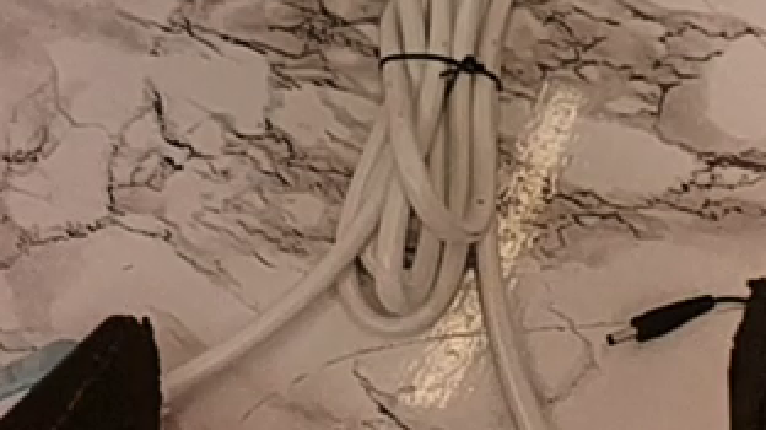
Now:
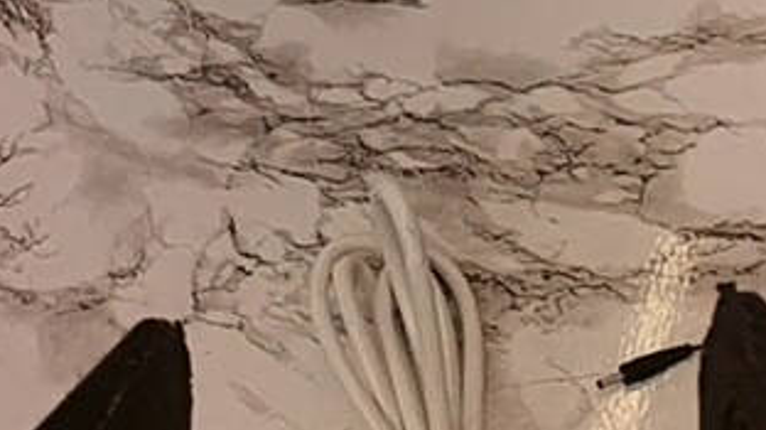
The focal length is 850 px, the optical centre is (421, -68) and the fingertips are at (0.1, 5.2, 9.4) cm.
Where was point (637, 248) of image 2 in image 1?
[653, 172]
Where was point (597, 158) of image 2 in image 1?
[610, 56]
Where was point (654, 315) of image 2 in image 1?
[670, 256]
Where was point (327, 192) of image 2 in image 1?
[279, 69]
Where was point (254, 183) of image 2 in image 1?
[186, 49]
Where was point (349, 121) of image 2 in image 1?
out of view
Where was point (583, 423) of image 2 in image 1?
[585, 383]
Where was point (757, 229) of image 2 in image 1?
out of view
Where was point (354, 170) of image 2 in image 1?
[314, 43]
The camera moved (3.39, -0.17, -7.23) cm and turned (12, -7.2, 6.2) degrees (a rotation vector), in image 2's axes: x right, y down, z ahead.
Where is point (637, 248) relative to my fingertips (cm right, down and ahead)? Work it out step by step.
Same point in image 1: (653, 172)
Lens distortion: large, but it mostly cancels out here
Corrected for the turn = (653, 172) rotated by (-12, 7.2, -6.2) degrees = (838, 359)
Parallax in x = 838 - 637 = 201 px
Pixels from centre = 838 - 421 = 417 px
Depth = (focal length * move right - pixels from centre * move ahead) / parallax = (850 * 3.39 - 417 * (-7.23)) / 201 = (2881.5 - (-3014.91)) / 201 = 5896.41 / 201 = 29.3 cm
Right of the camera ~ 8.0 cm
Down from the camera ~ 11.7 cm
From the fingertips = (right, down, depth) - fingertips = (8.0, 11.7, 29.3) - (0.1, 5.2, 9.4) = (7.9, 6.5, 19.9) cm
Between the fingers? no
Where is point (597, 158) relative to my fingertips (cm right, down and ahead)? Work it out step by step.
Same point in image 1: (610, 56)
Lens distortion: small
Corrected for the turn = (610, 56) rotated by (-12, 7.2, -6.2) degrees = (764, 225)
Parallax in x = 764 - 597 = 167 px
Pixels from centre = 764 - 421 = 343 px
Depth = (focal length * move right - pixels from centre * move ahead) / parallax = (850 * 3.39 - 343 * (-7.23)) / 167 = (2881.5 - (-2479.89)) / 167 = 5361.39 / 167 = 32.1 cm
Right of the camera ~ 6.9 cm
Down from the camera ~ 8.9 cm
From the fingertips = (right, down, depth) - fingertips = (6.9, 8.9, 32.1) - (0.1, 5.2, 9.4) = (6.8, 3.7, 22.7) cm
Between the fingers? no
